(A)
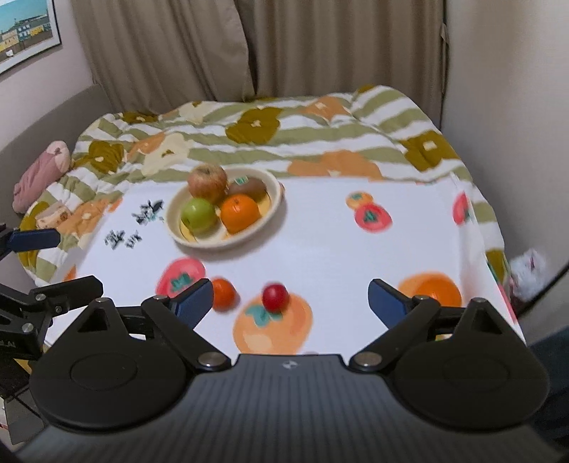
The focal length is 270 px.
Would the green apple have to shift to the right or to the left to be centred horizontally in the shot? Right.
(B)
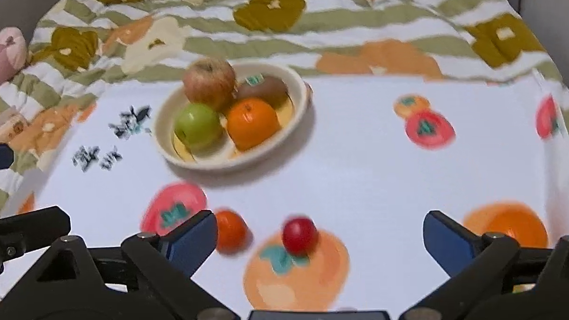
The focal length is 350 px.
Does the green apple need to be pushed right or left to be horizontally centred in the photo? Right.
